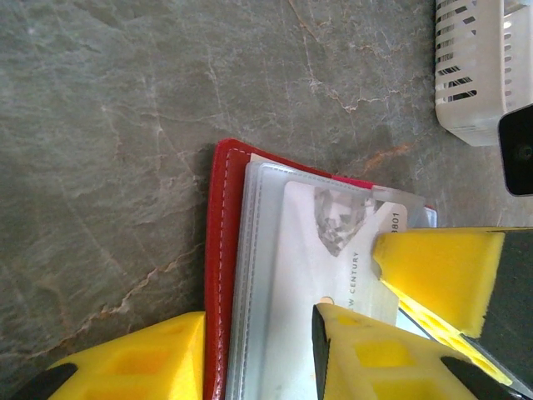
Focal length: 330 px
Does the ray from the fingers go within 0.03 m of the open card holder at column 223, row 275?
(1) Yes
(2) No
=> 1
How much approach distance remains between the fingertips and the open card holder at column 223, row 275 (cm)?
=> 0.7 cm
